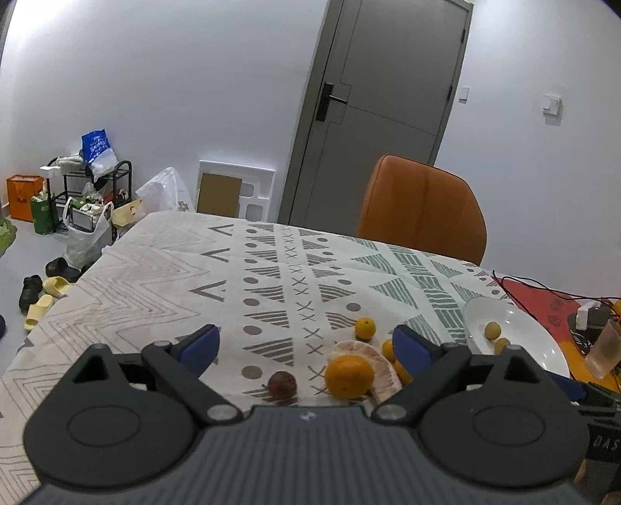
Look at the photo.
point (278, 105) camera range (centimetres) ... 146
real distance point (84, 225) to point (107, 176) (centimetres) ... 36
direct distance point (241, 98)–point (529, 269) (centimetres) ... 165
